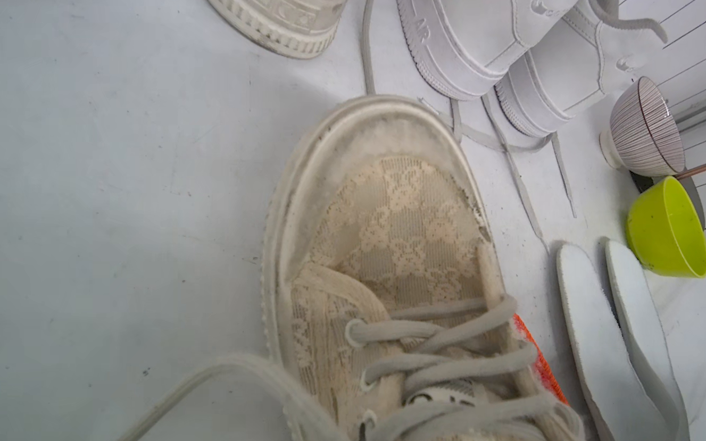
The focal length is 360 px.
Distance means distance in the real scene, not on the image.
The vector from the point at 116,417 to the point at 651,275 has a length of 56 cm.
The point at 56,409 is at a depth of 12 cm.
Between the point at 221,331 and the point at 512,83, the lens is nearest to the point at 221,331.
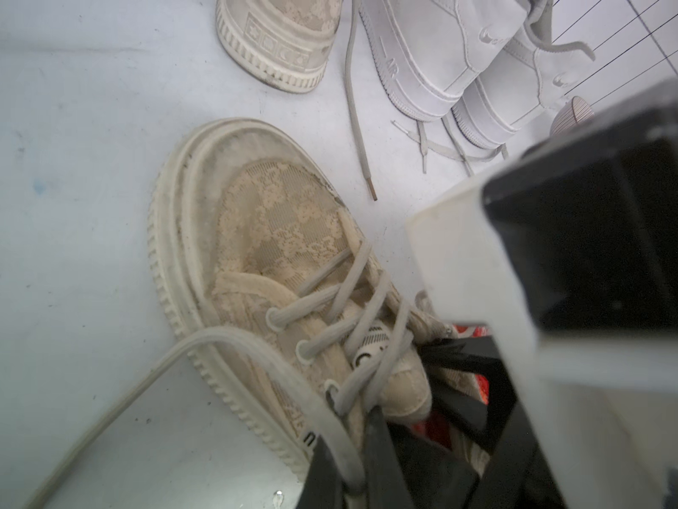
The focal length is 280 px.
The vector from the point at 280,260 to the point at 235,83 has a length of 13 cm.
The point at 280,260 is at a depth of 13 cm.
Between the point at 205,57 and the point at 302,280, the lens is nearest to the point at 302,280.
